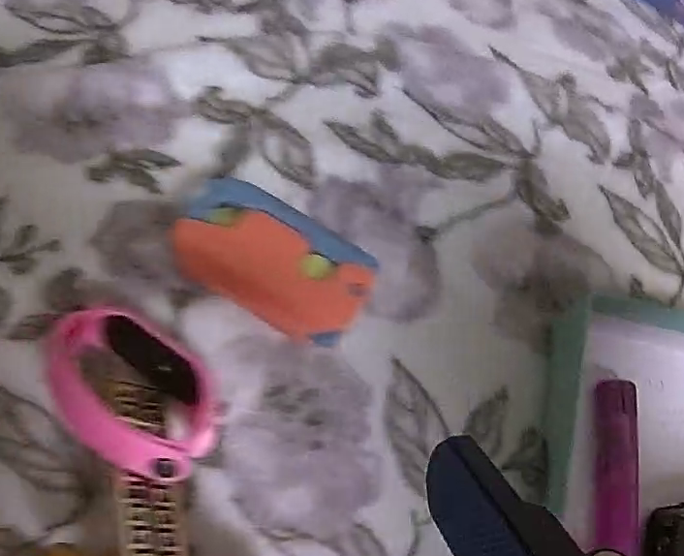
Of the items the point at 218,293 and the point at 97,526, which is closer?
the point at 97,526

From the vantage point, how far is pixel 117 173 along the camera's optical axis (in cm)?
22.4

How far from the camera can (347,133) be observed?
0.253 metres

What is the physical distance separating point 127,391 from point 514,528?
0.135m

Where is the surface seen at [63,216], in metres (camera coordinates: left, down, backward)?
(0.107, -0.024, -0.212)

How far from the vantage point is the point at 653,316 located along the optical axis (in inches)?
9.03

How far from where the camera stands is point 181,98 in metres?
0.243

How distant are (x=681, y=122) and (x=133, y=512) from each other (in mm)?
356

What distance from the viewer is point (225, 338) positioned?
0.210 metres

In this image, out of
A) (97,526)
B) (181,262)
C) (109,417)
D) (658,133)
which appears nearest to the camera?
(109,417)

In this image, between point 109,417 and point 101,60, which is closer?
point 109,417

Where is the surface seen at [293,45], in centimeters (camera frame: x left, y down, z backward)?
(1.8, -10.4, -25.2)

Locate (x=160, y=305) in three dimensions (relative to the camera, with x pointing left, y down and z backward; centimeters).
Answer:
(6.6, 1.0, -20.9)

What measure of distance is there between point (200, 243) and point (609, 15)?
31.5cm

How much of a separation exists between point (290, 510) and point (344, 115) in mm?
165

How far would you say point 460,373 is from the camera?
22.6cm

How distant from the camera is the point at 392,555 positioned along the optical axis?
19.6cm

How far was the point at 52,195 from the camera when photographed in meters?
0.214

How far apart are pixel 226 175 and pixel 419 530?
0.510ft

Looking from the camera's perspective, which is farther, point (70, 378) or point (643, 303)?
point (643, 303)

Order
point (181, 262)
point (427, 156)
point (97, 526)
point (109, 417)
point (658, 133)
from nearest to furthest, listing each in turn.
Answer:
point (109, 417) → point (97, 526) → point (181, 262) → point (427, 156) → point (658, 133)

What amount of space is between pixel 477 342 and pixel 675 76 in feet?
0.836

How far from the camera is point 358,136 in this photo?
25.4 cm
